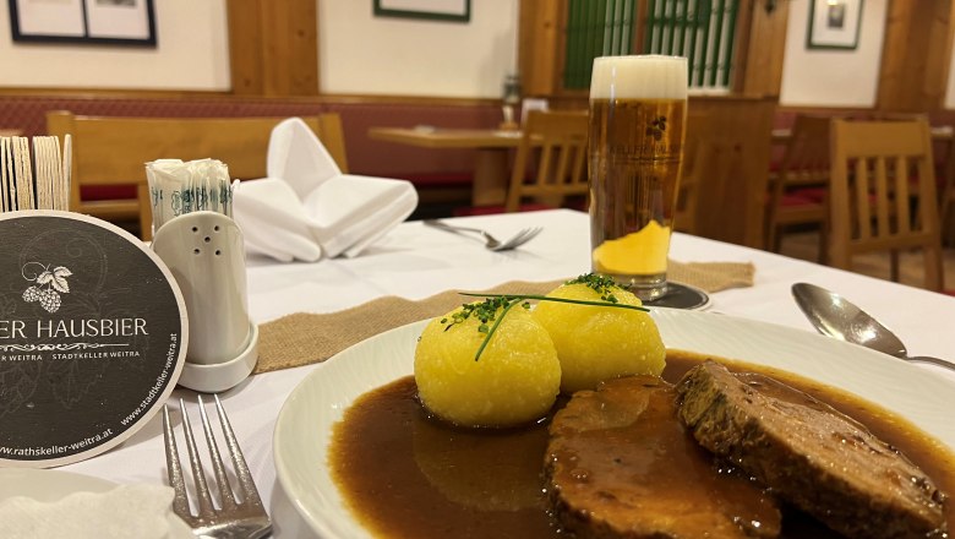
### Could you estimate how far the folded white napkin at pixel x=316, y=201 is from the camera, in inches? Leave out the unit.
31.1

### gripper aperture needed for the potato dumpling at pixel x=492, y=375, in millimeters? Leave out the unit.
66

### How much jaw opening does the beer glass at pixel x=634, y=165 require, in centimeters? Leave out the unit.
6.2

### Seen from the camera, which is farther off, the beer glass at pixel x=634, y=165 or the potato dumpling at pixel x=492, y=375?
beer glass

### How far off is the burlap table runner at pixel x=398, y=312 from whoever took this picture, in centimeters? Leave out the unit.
60.1

